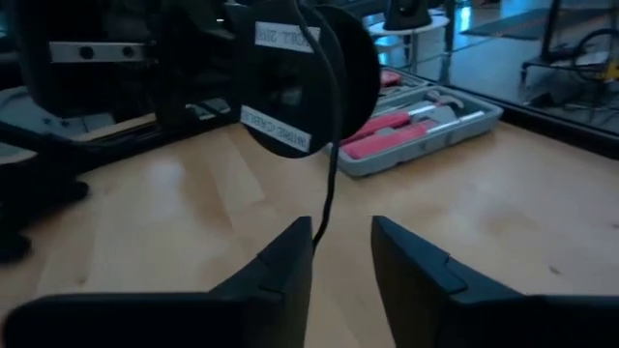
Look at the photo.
camera to the point at [171, 91] distance pls
[A] 15.6 inches
[B] 3.3 inches
[C] 7.2 inches
Answer: C
If I'm looking through this camera, how far away is the point at [576, 71]?
[A] 306.7 inches
[B] 79.3 inches
[C] 156.0 inches
[D] 40.3 inches
Answer: B
I need the depth offset of the point at [58, 282] relative to the point at [106, 27], please.
[A] 1.2 inches
[B] 4.3 inches
[C] 8.0 inches
[D] 2.3 inches
Answer: B
The point at [384, 150] vs the point at [292, 256]: is the first one nearer the camera?
[A] Yes
[B] No
Answer: B
What depth would a depth sensor at the camera report for the point at [7, 289]?
[A] 23.4 inches
[B] 10.9 inches
[C] 107.4 inches
[D] 50.1 inches
Answer: B
